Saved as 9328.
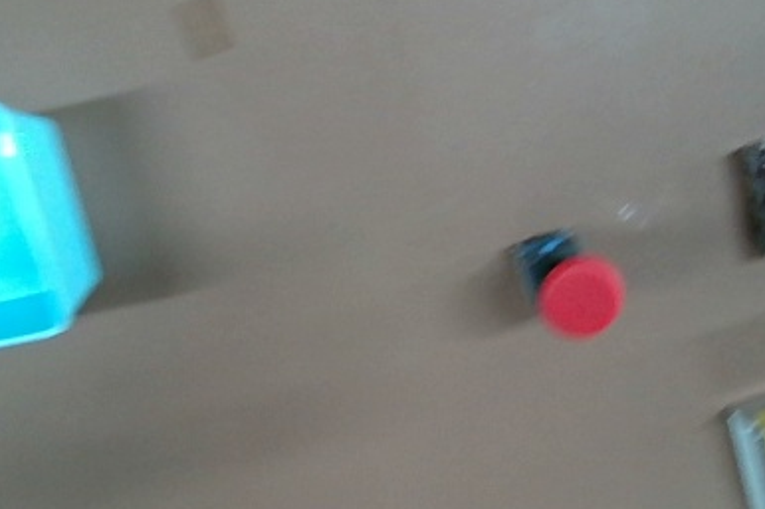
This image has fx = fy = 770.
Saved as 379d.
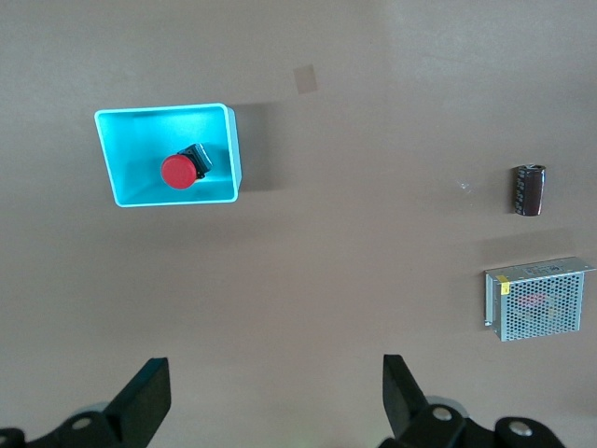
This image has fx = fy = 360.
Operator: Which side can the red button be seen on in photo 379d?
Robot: left
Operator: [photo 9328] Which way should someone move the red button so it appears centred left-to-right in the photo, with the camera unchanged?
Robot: left
